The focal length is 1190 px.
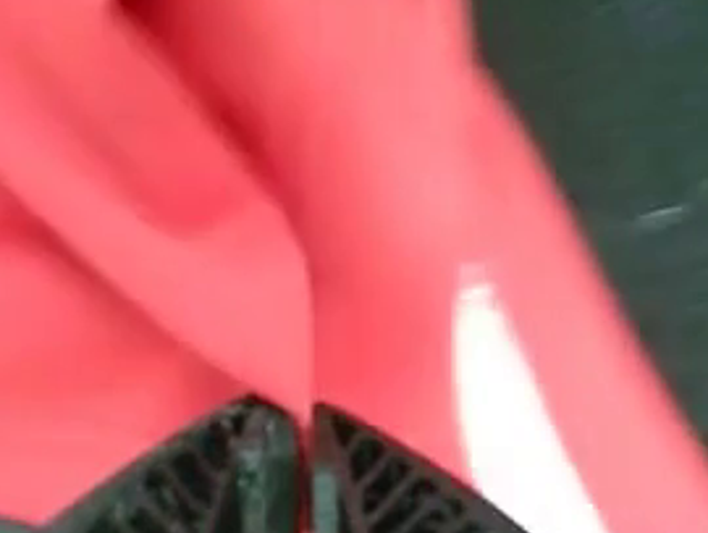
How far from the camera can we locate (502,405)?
0.15 m

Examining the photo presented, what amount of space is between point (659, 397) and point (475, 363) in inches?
1.15

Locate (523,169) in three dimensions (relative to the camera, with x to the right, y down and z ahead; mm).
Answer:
(23, -13, 165)

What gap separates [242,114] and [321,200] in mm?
15

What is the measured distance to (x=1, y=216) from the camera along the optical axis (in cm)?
15.3

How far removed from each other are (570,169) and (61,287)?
0.07 meters

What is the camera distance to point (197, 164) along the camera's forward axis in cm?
14.6

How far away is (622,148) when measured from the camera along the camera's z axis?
6.56 inches

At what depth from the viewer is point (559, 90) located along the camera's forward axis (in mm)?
167

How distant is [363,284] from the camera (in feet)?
0.49

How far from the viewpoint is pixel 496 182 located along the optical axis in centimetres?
16.0

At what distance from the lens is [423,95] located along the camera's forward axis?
150 millimetres

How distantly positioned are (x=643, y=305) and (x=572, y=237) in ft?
0.04

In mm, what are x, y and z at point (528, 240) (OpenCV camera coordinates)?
(23, -4, 159)

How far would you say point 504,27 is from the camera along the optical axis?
0.17 metres

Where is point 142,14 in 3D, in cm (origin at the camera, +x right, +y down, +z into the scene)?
(-2.7, -3.2, 15.1)
